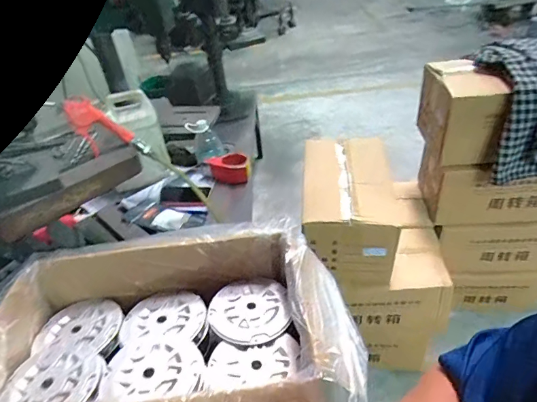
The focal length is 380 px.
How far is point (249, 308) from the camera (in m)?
0.62
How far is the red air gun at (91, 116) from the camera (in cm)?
68.7
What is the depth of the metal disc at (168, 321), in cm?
63.6
